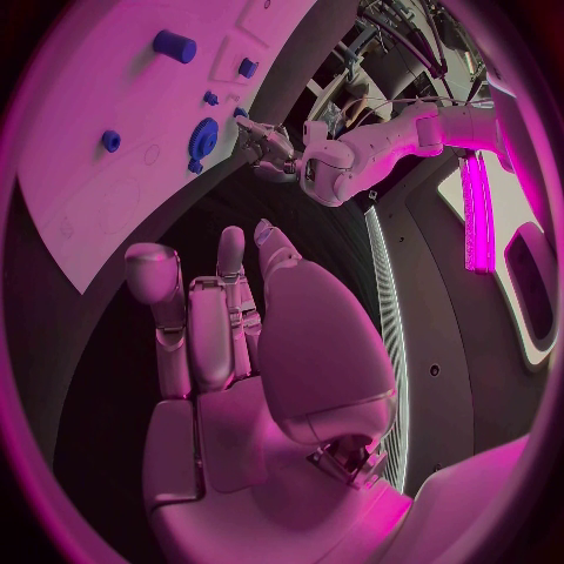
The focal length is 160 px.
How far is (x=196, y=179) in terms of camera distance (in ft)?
0.97

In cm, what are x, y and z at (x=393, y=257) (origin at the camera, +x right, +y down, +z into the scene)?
(143.0, -23.9, 165.5)

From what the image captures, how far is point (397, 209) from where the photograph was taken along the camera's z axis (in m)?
1.89

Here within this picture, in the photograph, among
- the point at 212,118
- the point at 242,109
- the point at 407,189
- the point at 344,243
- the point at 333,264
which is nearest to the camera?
the point at 212,118

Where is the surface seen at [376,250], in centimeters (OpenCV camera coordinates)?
(137.2, -34.6, 193.8)

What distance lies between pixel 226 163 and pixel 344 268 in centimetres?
123.6

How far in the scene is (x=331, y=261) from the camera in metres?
1.27

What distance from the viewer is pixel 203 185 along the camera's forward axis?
344 mm

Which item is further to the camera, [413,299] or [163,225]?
[413,299]

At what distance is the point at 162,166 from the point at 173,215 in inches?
5.66

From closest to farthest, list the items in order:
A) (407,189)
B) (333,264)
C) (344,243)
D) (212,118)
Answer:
(212,118) → (333,264) → (344,243) → (407,189)

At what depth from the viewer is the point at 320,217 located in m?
1.41

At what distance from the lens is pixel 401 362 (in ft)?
3.42

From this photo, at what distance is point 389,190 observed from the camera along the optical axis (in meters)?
2.20

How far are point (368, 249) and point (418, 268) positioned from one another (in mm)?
737

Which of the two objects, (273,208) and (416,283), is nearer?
(273,208)

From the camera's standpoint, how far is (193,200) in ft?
1.10

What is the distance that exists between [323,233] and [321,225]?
2.92 inches

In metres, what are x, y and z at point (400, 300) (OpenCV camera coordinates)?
(1.272, 0.153, 1.357)

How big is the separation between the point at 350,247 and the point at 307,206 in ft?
2.09

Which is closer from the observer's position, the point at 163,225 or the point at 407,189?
the point at 163,225

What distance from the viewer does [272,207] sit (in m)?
1.04

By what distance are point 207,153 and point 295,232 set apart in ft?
3.04
